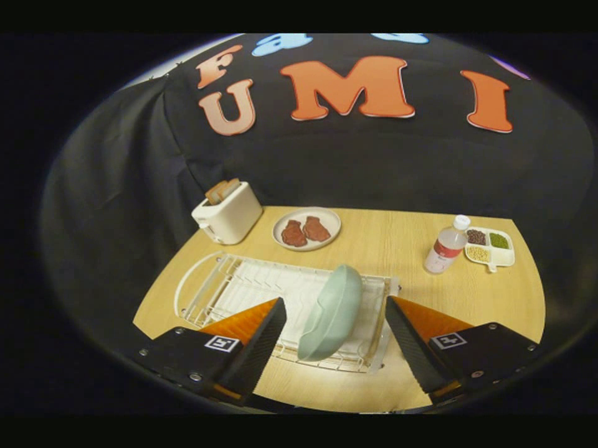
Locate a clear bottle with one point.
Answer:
(446,246)

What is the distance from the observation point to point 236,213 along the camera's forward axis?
58.3 centimetres

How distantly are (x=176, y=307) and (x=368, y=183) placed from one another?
69.3cm

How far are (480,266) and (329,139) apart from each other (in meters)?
0.552

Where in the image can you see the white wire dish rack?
(223,286)

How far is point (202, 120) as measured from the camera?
62.7cm

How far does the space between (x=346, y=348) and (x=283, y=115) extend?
667mm

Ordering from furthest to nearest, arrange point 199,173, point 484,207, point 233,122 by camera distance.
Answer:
1. point 199,173
2. point 233,122
3. point 484,207

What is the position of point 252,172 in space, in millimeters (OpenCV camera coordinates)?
(-178, -219, 732)

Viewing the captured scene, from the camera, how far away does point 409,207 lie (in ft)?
1.865

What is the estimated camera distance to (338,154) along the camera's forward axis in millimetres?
545

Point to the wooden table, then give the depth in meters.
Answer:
(385, 242), 0.478 meters

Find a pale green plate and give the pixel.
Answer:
(331, 313)

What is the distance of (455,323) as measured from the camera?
0.245 ft

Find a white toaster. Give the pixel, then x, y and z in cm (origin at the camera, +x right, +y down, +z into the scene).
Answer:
(228, 213), at (-20.0, -3.6, 55.0)

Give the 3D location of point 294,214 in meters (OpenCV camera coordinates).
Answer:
(-0.015, -0.032, 0.633)

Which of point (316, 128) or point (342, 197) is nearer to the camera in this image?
point (316, 128)

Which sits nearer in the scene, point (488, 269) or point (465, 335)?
point (465, 335)

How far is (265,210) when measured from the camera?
2.377 feet

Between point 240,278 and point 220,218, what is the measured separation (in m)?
0.190

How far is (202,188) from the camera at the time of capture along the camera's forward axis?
893 mm

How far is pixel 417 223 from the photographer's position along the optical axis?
0.502 m
